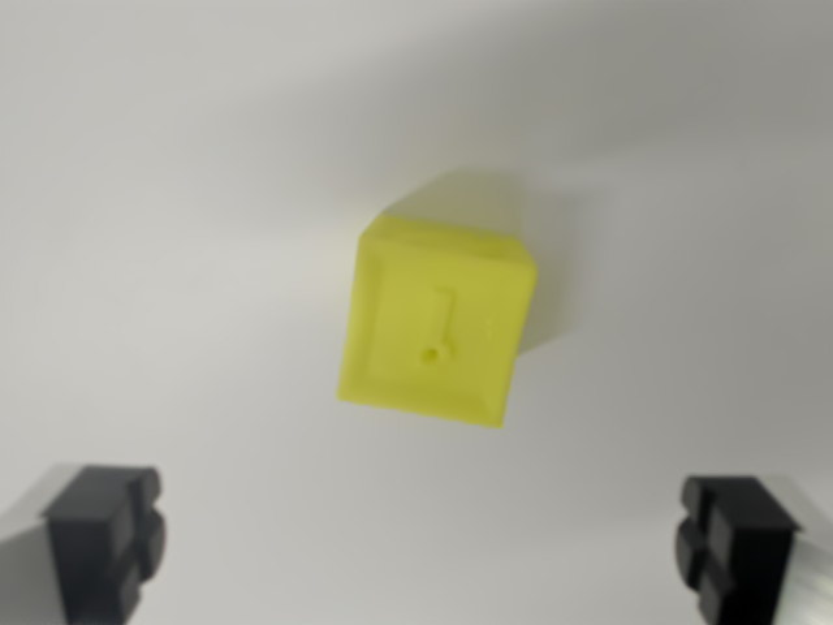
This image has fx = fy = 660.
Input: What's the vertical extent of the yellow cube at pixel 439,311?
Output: around 5.2 centimeters
